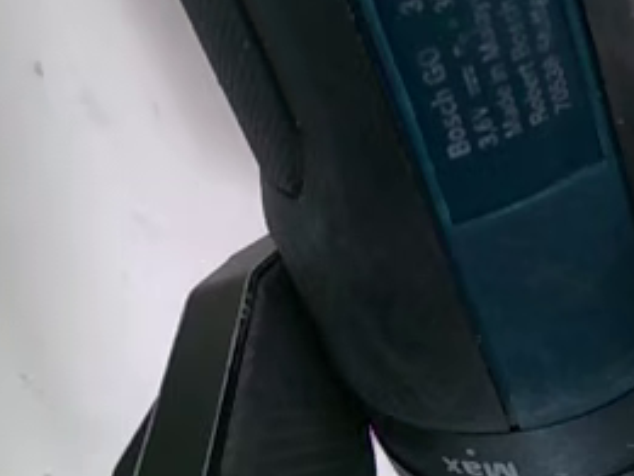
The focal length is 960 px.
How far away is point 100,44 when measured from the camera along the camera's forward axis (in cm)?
11.0

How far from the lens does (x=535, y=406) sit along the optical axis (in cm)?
8.0

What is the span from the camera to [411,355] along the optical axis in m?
0.079

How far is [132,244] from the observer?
0.127 meters

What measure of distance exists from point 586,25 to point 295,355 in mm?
36

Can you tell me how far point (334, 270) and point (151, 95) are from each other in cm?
4.5

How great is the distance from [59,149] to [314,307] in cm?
5.1

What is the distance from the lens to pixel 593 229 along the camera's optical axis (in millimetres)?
72

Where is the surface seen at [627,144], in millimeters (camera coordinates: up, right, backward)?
(7, 23, -70)

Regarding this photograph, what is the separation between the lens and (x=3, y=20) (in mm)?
110

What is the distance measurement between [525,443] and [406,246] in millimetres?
23

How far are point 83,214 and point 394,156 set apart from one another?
67mm

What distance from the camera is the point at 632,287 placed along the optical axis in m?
0.075

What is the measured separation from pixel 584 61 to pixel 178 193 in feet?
0.215

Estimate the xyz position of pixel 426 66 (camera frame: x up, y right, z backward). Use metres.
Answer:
(0.012, 0.007, -0.064)

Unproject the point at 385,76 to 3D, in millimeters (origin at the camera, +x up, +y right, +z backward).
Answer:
(11, 5, -64)

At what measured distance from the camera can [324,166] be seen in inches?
2.77

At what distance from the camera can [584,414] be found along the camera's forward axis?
0.263ft
